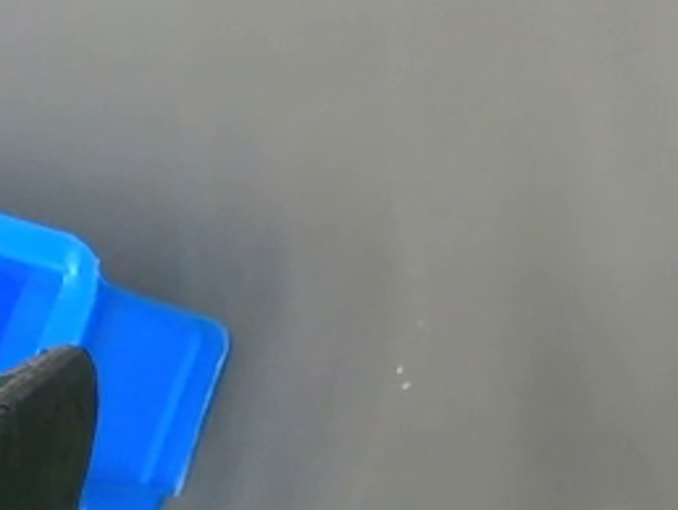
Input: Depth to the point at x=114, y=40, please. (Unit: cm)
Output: 39.7
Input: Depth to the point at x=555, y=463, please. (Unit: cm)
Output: 28.8
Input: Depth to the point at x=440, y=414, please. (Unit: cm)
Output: 30.5
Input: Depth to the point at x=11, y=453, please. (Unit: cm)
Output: 12.2
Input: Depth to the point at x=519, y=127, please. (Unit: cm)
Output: 32.3
